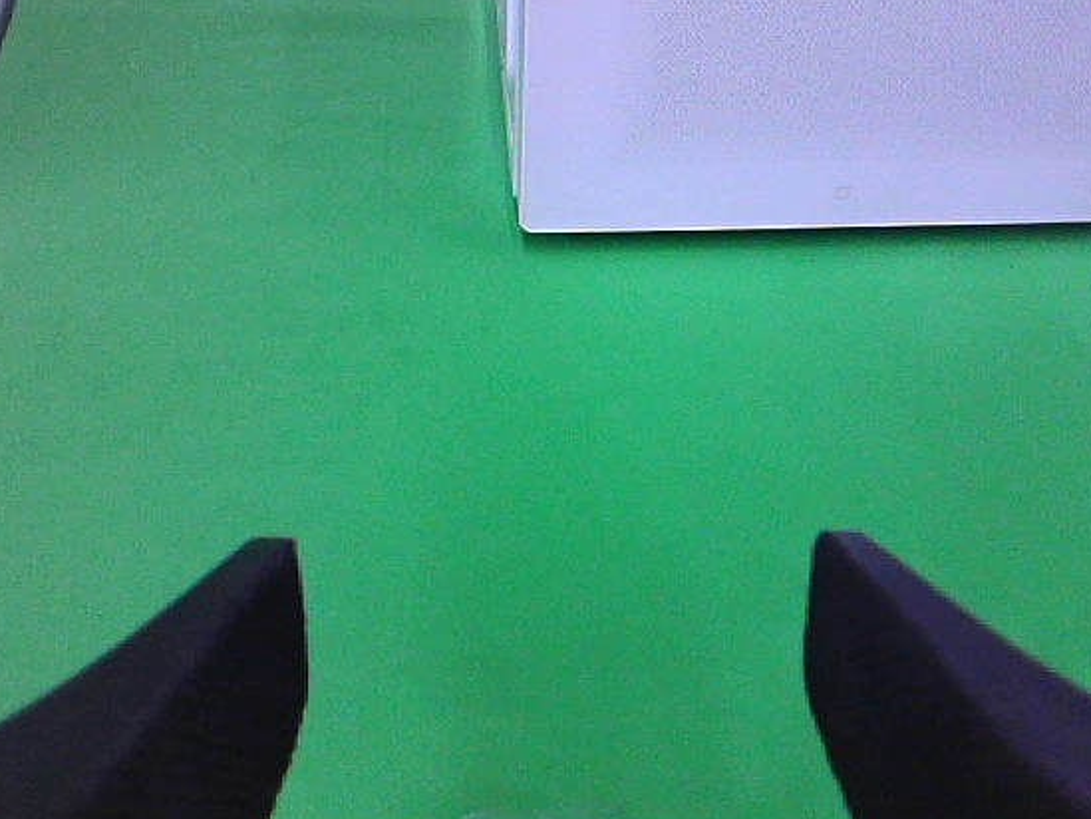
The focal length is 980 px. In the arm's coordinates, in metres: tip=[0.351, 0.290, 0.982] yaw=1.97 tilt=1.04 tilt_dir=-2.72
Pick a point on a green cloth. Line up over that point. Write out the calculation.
Green cloth: at (225, 317)
Where the gripper would land: below the image
Offset right in the image ≈ -0.173 m
Offset up in the image ≈ 0.277 m
Image right, in the arm's axes = (cos(yaw), sin(yaw)) = (cos(1.97), sin(1.97)) = (-0.389, 0.921)
Image up, in the arm's axes = (-sin(yaw), cos(yaw)) = (-0.921, -0.389)
Move = offset right × image right + offset up × image up = -0.173 × (-0.389, 0.921) + 0.277 × (-0.921, -0.389) = (-0.188, -0.267) m
New position = tip + move = (0.351, 0.290) + (-0.188, -0.267) = (0.163, 0.023) m
Distance to move = √((-0.188)² + (-0.267)²) = 0.327 m
Lined up already (within 0.02 m)? 0.327 ≥ 0.02, so no
